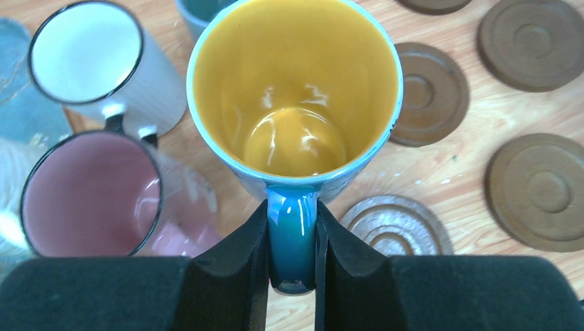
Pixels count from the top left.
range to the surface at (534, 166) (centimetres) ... 28
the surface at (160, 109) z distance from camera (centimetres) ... 27
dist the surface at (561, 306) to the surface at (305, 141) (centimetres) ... 15
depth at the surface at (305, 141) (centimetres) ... 17
